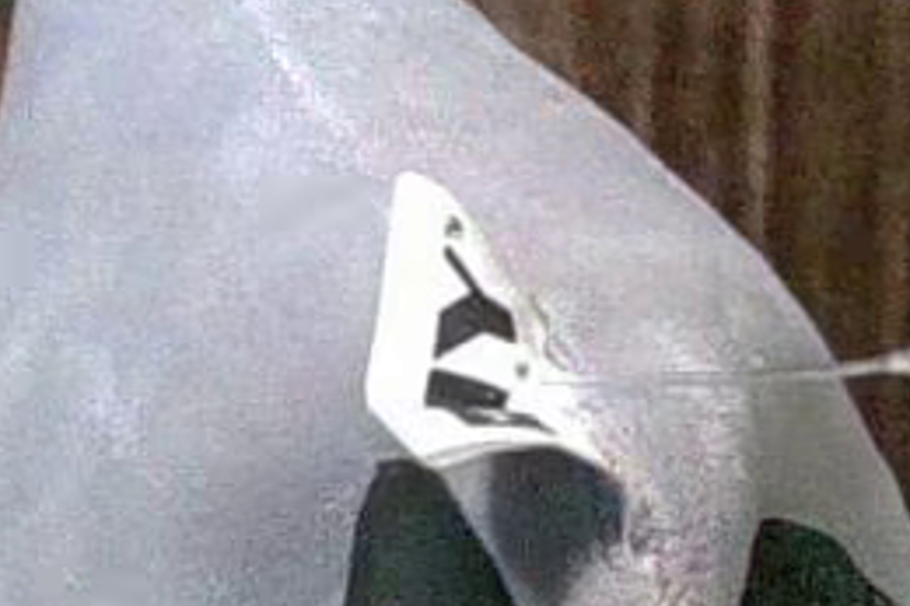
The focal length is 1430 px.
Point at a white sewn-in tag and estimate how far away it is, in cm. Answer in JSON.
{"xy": [456, 366], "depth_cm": 7.7}
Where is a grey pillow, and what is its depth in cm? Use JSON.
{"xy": [145, 453], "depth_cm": 13.7}
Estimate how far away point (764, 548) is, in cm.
7.4
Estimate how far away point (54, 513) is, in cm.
15.3
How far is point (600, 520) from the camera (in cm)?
7.0
